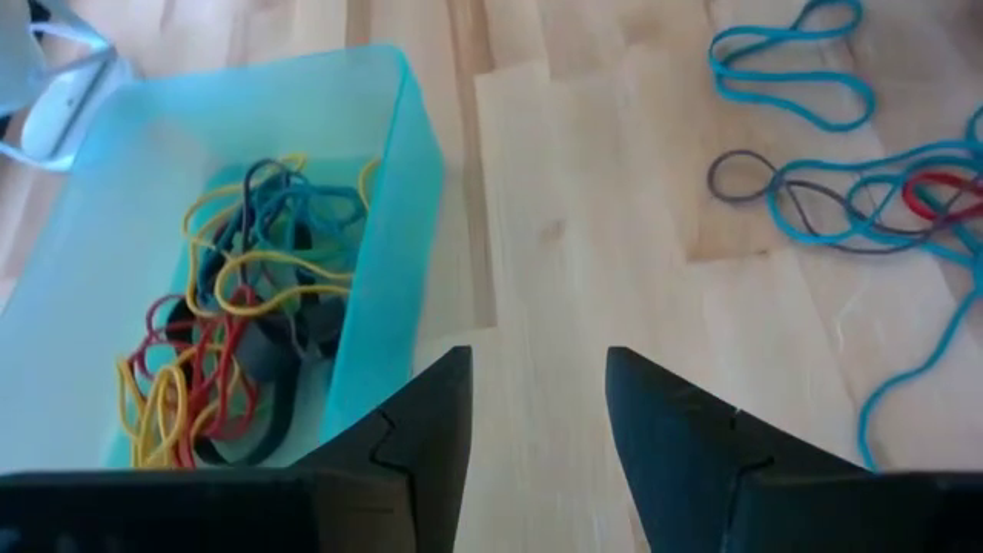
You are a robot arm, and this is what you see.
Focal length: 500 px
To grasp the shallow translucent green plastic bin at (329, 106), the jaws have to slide left.
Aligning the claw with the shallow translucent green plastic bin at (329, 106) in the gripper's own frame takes 3.9 inches left and 2.1 inches up.
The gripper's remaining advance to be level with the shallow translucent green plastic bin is 7.1 inches.
